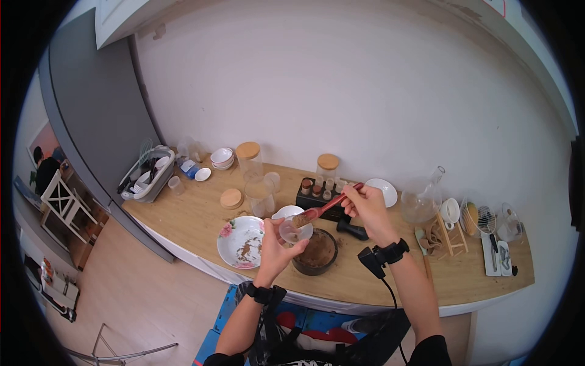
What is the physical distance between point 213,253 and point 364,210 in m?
0.520

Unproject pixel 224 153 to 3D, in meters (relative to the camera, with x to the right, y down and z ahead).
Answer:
(-0.354, -0.144, 0.837)

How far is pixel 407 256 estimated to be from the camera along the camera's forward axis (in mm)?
274

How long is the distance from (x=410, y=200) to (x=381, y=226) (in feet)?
1.496

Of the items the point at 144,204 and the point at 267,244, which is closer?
the point at 267,244

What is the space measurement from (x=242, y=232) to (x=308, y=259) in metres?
0.266

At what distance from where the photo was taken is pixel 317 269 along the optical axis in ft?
1.589

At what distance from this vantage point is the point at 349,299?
1.634ft

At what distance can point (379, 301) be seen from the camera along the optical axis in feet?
1.617

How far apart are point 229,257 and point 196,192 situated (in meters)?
0.374

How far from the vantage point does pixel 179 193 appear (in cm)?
75.4

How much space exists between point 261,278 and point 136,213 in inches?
30.53

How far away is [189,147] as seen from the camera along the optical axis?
0.872 metres

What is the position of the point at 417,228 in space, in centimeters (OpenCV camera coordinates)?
(47.7, 17.7, 63.0)

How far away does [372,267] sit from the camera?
1.073 ft

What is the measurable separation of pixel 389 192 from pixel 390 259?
486 mm

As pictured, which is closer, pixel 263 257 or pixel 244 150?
pixel 263 257

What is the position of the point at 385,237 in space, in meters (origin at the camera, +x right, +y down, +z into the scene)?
(0.151, 0.092, 0.292)

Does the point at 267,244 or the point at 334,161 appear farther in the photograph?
the point at 334,161

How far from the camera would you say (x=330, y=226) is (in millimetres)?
652

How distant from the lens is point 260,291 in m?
0.329
